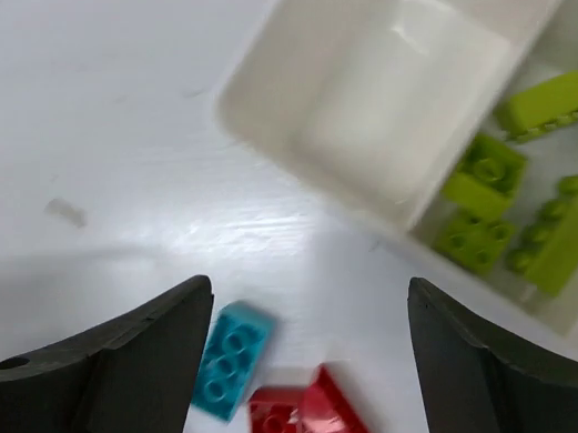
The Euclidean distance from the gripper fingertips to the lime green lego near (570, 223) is 15 cm.
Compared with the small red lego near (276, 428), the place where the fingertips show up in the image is higher.
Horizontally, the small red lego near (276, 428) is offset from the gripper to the left.
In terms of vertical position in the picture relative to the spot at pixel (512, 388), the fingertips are further up.
